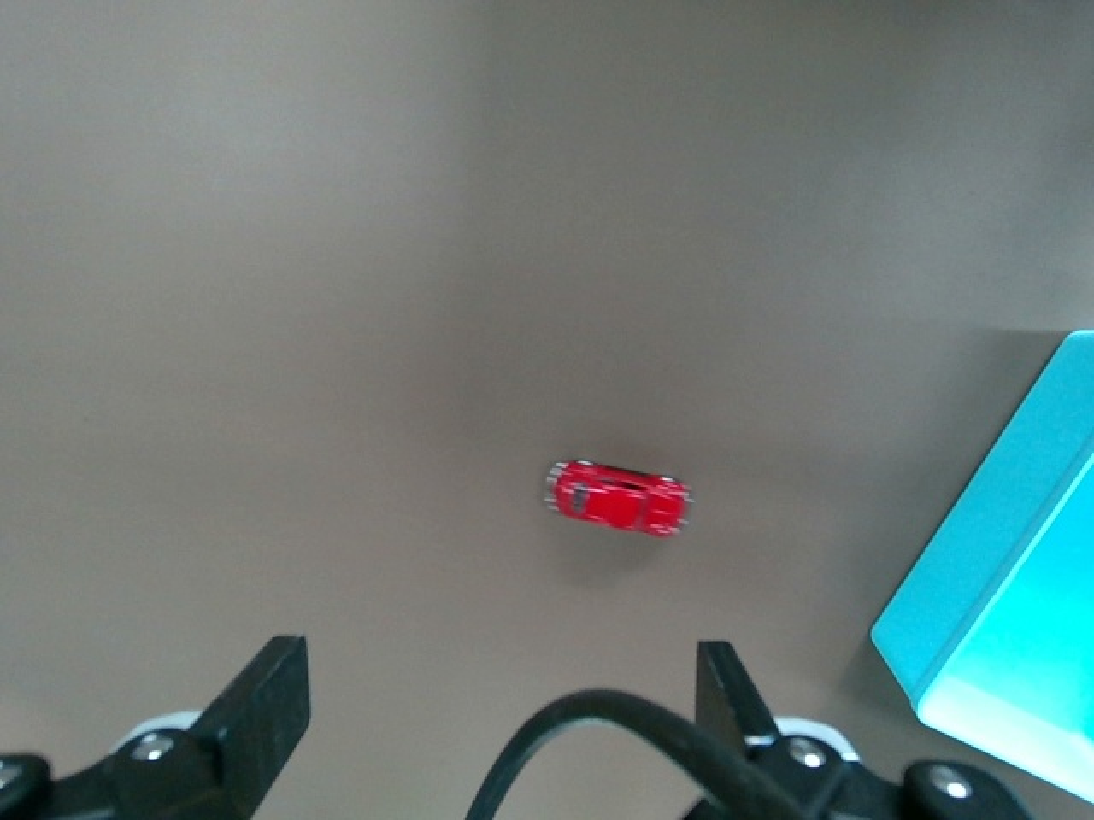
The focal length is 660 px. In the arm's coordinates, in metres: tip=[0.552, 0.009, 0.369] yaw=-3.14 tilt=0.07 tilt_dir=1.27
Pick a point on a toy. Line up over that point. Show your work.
Toy: pixel (617, 497)
Where the gripper would land: (540, 419)
Offset right in the picture ≈ 0.053 m
Offset up in the picture ≈ -0.051 m
Picture right, in the arm's axes = (cos(yaw), sin(yaw)) = (cos(-3.14), sin(-3.14)) = (-1.000, -0.002)
Picture up, in the arm's axes = (-sin(yaw), cos(yaw)) = (0.002, -1.000)
Move = offset right × picture right + offset up × picture up = 0.053 × (-1.000, -0.002) + (-0.051) × (0.002, -1.000) = (-0.053, 0.051) m
Goal = tip + move = (0.552, 0.009) + (-0.053, 0.051) = (0.499, 0.060) m
Distance to move = √((-0.053)² + 0.051²) = 0.074 m
Lined up before the move (within 0.02 m)? 0.074 ≥ 0.02, so no
